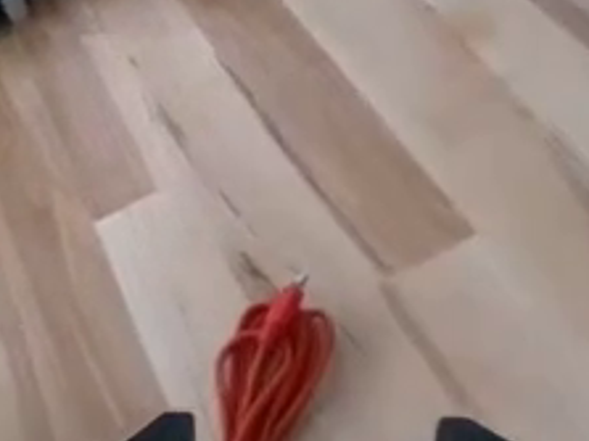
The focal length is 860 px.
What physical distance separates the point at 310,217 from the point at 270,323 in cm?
6.9

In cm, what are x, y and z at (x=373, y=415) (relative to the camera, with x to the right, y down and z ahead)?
(2.7, 6.7, 28.7)

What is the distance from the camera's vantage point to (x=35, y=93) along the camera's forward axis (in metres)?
0.459

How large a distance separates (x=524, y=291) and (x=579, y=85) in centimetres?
10.6

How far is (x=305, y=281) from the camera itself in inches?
11.97

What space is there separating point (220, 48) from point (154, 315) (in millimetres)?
163

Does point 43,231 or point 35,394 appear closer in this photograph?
point 35,394

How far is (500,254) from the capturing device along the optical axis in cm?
31.9

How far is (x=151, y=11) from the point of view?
48.2 cm

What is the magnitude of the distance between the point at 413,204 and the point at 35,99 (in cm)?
22.2

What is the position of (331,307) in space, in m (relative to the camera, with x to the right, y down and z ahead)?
(0.013, 0.033, 0.321)

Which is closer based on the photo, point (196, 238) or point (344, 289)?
point (344, 289)

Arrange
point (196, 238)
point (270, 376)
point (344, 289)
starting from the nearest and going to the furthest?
point (270, 376) < point (344, 289) < point (196, 238)

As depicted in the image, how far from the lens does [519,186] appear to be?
0.338 m

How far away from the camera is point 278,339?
0.972 feet

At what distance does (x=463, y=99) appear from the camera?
14.84 inches

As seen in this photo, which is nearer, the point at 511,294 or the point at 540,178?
the point at 511,294

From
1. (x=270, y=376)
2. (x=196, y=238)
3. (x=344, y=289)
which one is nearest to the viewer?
(x=270, y=376)

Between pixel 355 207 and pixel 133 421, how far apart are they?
0.123 meters

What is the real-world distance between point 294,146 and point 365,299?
93mm

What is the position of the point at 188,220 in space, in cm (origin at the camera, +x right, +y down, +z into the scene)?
(-4.6, 0.1, 37.0)

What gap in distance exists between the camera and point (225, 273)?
34.4cm

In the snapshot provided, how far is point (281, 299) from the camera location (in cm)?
30.0
